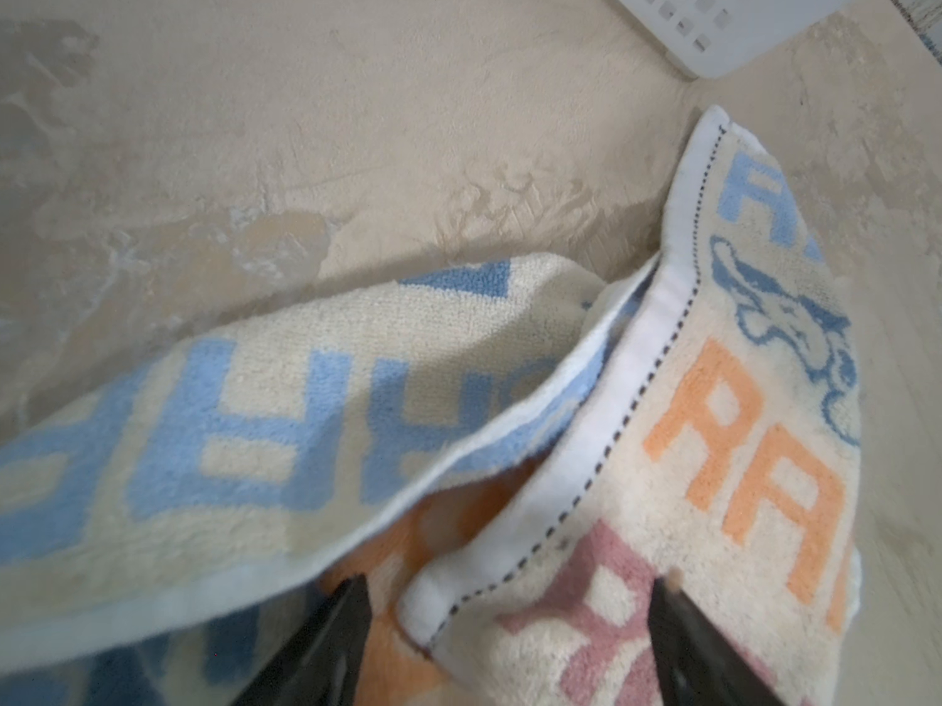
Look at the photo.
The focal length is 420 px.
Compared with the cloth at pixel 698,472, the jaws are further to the left in the image.
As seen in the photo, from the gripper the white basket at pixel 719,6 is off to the right.
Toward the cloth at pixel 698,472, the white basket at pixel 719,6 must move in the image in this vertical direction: down.
